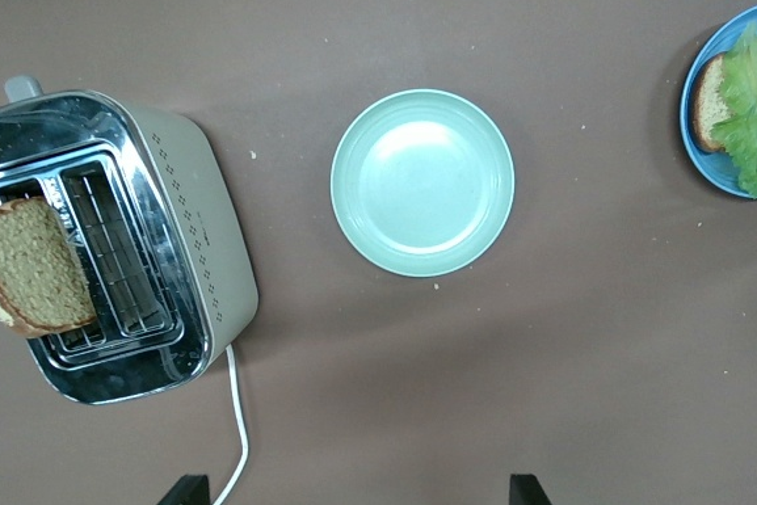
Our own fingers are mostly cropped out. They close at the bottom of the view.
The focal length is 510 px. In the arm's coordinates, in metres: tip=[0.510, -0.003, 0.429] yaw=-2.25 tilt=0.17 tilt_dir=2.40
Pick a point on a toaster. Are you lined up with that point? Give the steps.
Toaster: pixel (200, 235)
Spot straight below the gripper: (388, 251)
Offset right in the picture ≈ -0.163 m
Offset up in the picture ≈ 0.039 m
Picture right, in the arm's axes = (cos(yaw), sin(yaw)) = (cos(-2.25), sin(-2.25)) = (-0.628, -0.778)
Picture up, in the arm's axes = (-sin(yaw), cos(yaw)) = (0.778, -0.628)
Move = offset right × picture right + offset up × picture up = -0.163 × (-0.628, -0.778) + 0.039 × (0.778, -0.628) = (0.133, 0.102) m
Goal = tip + move = (0.510, -0.003) + (0.133, 0.102) = (0.643, 0.099) m
Distance to move = √(0.133² + 0.102²) = 0.168 m
Lined up (within 0.02 m)? 0.168 ≥ 0.02, so no
